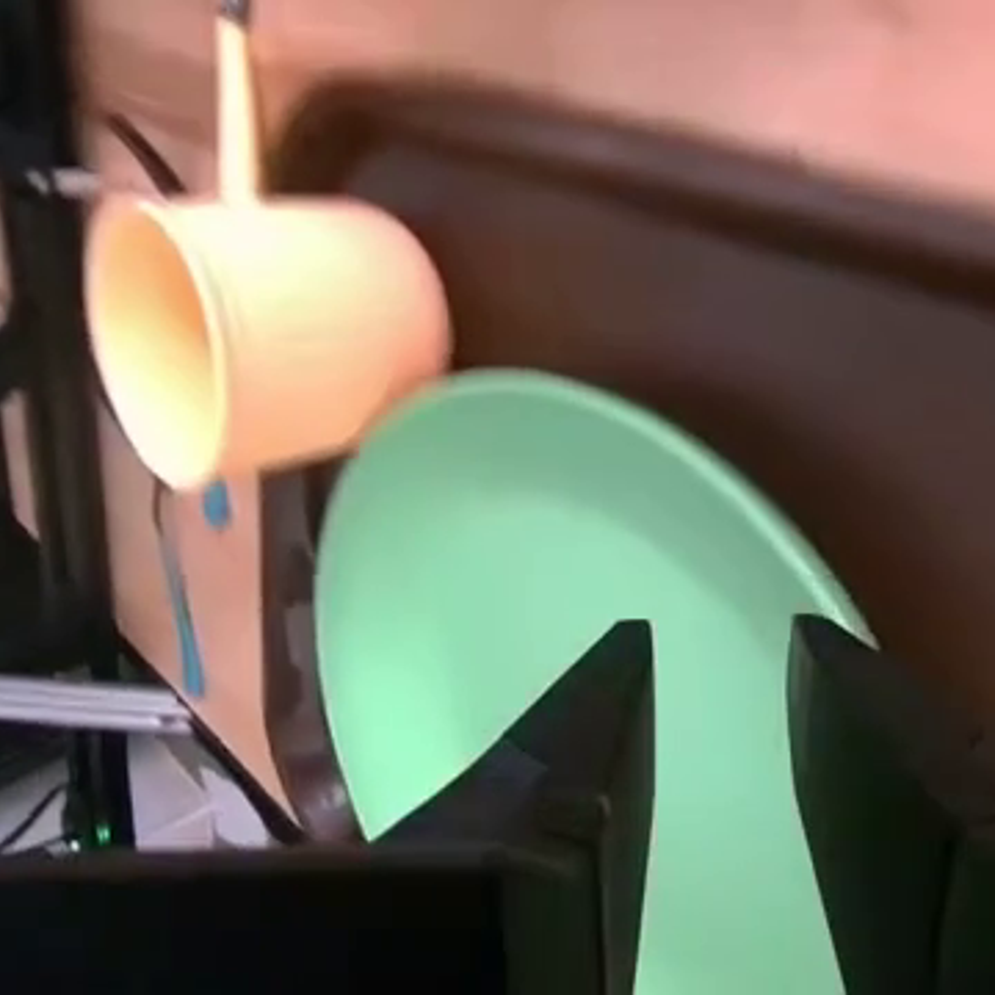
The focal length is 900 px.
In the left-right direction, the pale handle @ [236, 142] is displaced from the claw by 17.5 centimeters left.
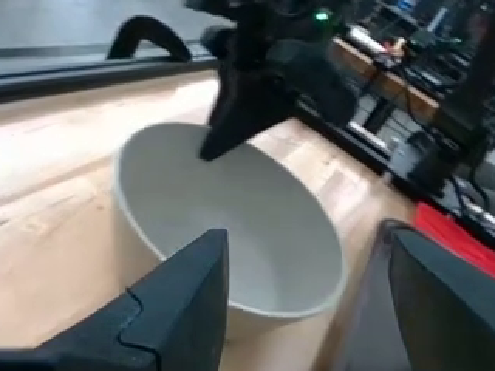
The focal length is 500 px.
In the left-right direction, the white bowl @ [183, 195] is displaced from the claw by 7.7 centimeters left.
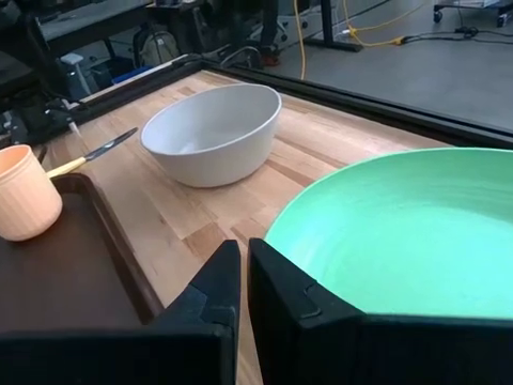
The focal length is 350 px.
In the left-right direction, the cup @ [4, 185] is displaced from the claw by 22.7 centimeters left.
